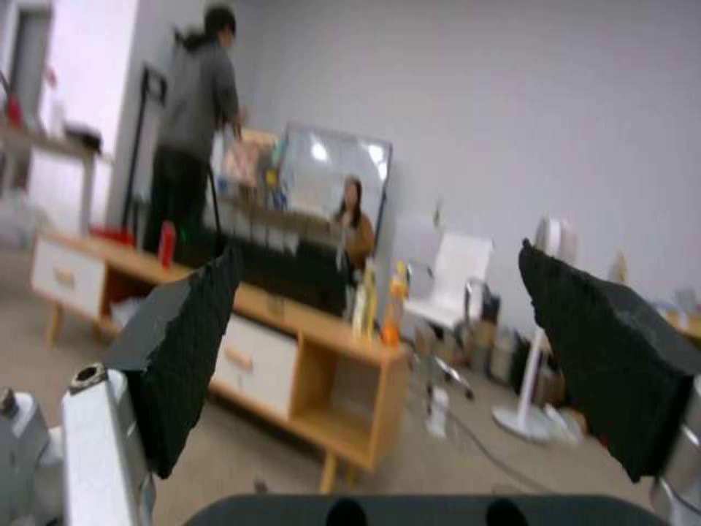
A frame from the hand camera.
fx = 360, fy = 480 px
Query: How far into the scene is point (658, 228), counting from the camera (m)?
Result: 3.26 meters.
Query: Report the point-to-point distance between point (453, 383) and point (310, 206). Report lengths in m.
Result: 1.44 meters.
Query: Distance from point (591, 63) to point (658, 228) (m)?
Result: 1.35 meters.
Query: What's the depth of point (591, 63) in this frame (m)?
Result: 3.53 meters.
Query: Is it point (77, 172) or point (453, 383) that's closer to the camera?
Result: Point (453, 383).
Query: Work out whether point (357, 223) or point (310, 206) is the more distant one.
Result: Point (357, 223).
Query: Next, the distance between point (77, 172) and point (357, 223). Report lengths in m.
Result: 2.59 meters.
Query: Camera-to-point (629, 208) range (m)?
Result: 3.35 meters.
